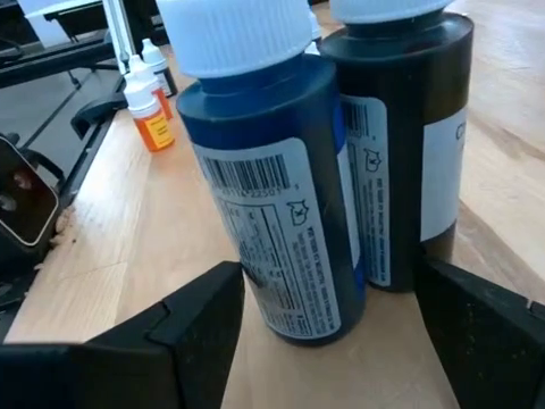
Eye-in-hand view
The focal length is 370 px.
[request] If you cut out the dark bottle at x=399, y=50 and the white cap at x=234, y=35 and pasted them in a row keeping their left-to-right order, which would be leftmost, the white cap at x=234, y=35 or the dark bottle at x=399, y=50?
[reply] the white cap
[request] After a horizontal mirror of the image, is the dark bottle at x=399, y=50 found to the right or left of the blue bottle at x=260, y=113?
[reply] left
